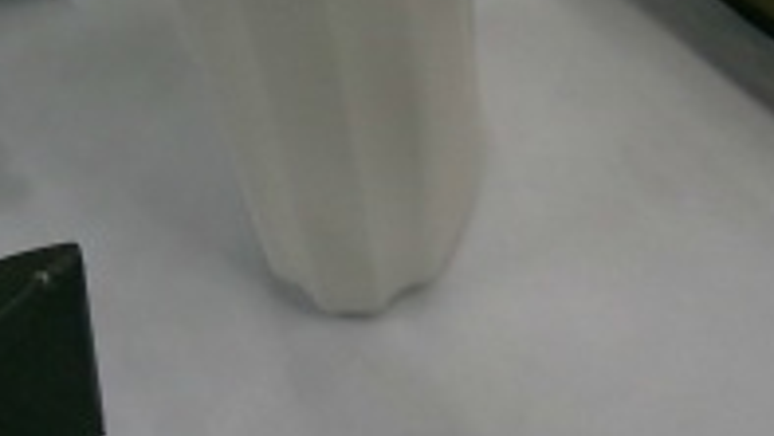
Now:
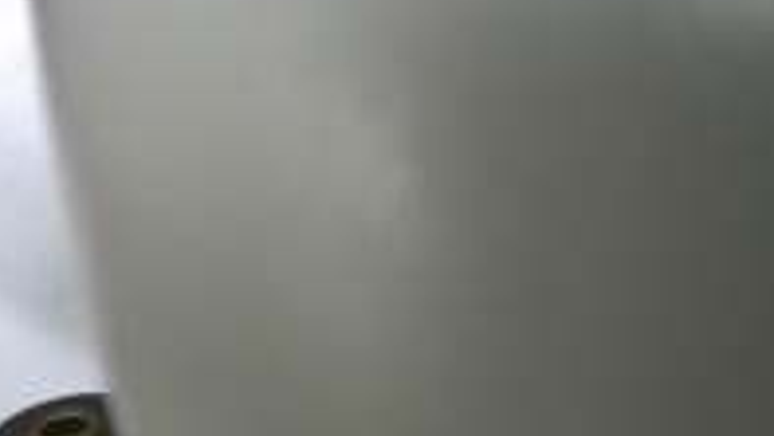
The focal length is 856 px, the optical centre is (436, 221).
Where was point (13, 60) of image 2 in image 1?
out of view
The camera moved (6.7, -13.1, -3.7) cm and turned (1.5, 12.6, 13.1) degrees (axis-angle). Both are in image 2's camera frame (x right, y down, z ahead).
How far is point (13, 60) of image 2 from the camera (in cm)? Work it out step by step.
In image 1: out of view, so can't triangulate
Depth by eye: about 40.1 cm
